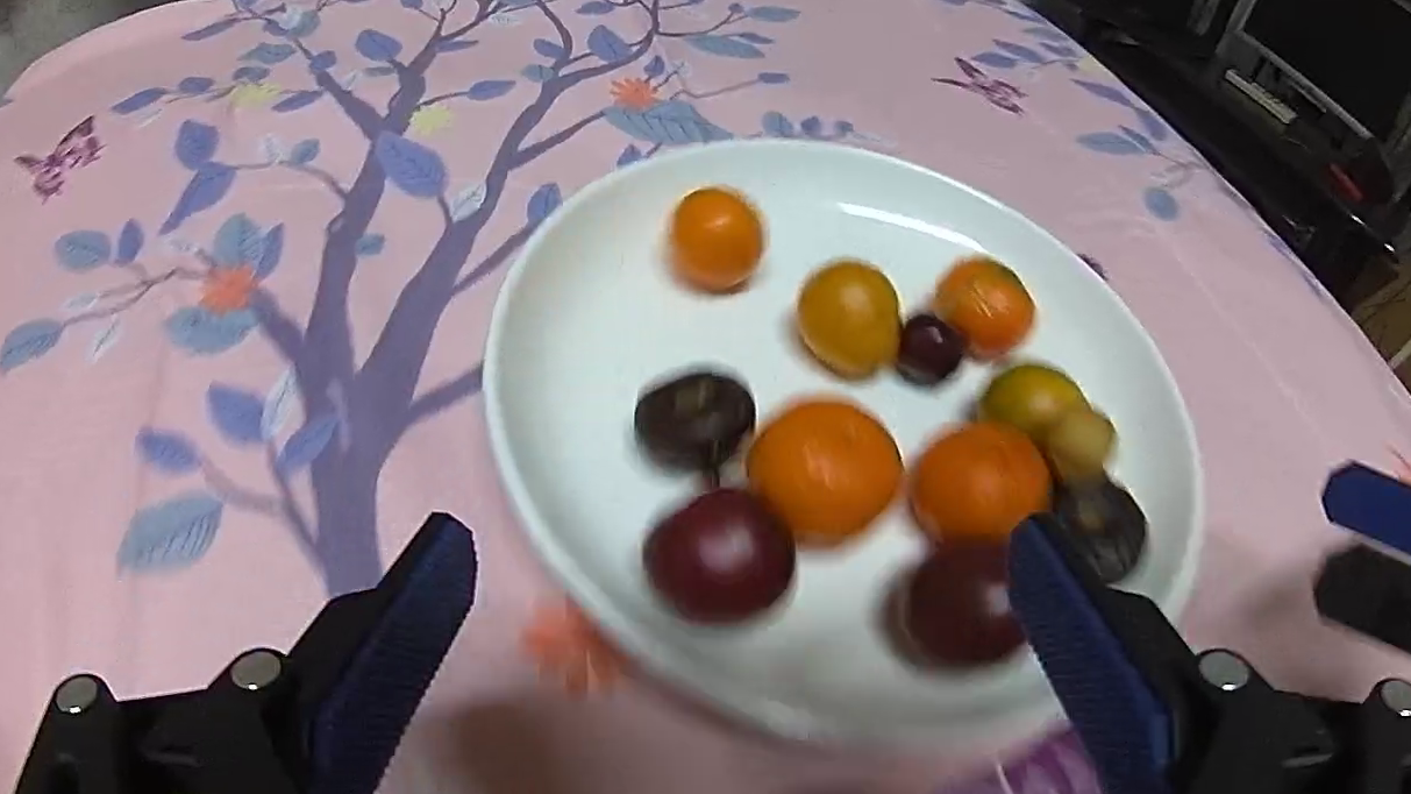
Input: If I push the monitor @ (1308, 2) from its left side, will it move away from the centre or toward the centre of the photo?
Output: Away from the centre
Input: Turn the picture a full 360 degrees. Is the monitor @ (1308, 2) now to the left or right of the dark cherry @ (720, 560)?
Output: Right
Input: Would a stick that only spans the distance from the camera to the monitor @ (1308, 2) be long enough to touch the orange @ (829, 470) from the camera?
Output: Yes
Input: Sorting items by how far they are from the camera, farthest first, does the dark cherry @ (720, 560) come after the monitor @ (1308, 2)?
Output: Yes
